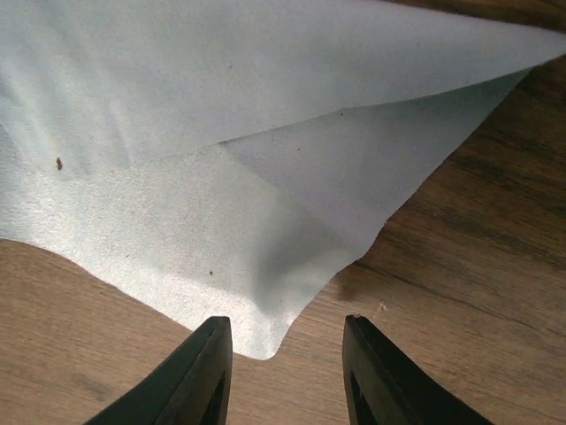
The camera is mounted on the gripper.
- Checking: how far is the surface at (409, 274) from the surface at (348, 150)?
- 42 mm.
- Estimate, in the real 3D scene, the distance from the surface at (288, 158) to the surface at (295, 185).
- 8 mm.
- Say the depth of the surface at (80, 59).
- 88 mm.
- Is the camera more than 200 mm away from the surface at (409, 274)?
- No.
